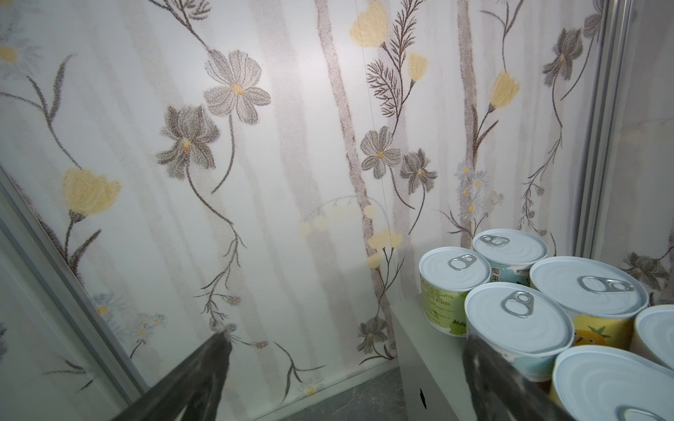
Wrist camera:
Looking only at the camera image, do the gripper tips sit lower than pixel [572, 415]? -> No.
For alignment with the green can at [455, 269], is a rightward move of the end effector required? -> Yes
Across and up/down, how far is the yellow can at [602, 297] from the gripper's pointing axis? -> The gripper should go 21.9 cm right and 6.4 cm down.
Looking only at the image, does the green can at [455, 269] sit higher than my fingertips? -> Yes.
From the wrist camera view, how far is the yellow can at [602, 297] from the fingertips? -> Looks like 24.2 cm.
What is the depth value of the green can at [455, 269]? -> Around 26.5 cm.
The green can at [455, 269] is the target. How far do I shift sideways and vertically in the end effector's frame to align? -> To center the green can at [455, 269] on the tool axis, the gripper moves 12.7 cm right and 8.9 cm down.
